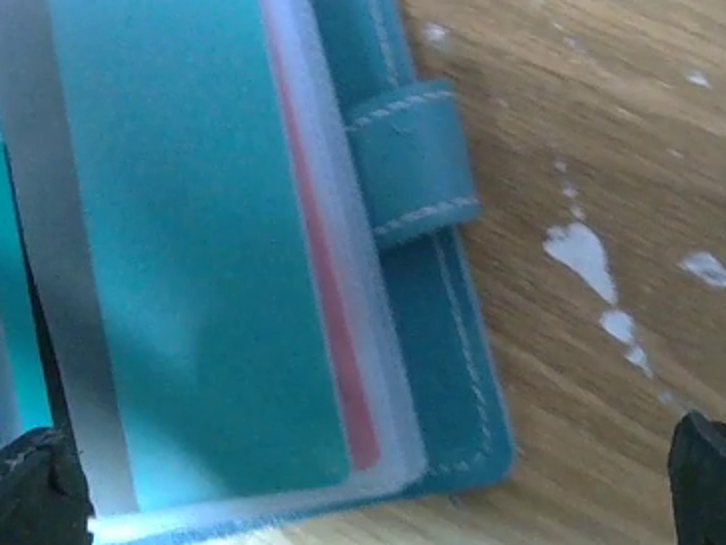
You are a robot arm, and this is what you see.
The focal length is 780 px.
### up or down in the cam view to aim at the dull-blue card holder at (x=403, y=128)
Up from the camera's view.

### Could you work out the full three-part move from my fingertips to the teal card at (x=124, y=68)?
Go 3.9 cm to the left, 3.7 cm up and 4.7 cm forward.

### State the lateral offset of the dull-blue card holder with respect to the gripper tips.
0.4 cm to the right, roughly.

